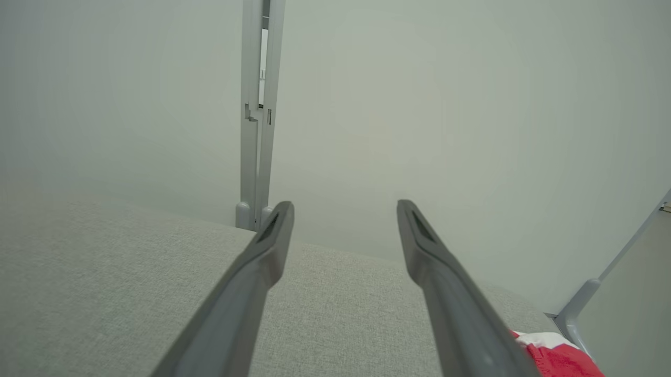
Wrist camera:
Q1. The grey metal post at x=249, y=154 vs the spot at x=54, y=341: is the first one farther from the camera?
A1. yep

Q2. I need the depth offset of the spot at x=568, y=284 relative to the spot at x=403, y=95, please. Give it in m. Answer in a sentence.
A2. Taking the spot at x=403, y=95 as the reference, the spot at x=568, y=284 is farther away by 0.162 metres.

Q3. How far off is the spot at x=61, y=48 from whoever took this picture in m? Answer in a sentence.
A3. From the lens, the spot at x=61, y=48 is about 0.572 metres away.

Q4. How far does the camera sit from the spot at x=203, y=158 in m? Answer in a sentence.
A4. Along the camera's viewing axis, the spot at x=203, y=158 is 0.658 metres out.

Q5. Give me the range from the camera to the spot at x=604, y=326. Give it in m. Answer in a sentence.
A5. Relative to the camera, the spot at x=604, y=326 sits at a depth of 0.726 metres.

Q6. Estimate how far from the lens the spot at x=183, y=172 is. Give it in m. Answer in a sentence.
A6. The estimated depth of the spot at x=183, y=172 from the camera is 0.681 metres.

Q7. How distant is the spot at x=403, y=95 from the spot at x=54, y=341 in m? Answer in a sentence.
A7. Between the spot at x=54, y=341 and the spot at x=403, y=95, the distance is 0.612 metres.

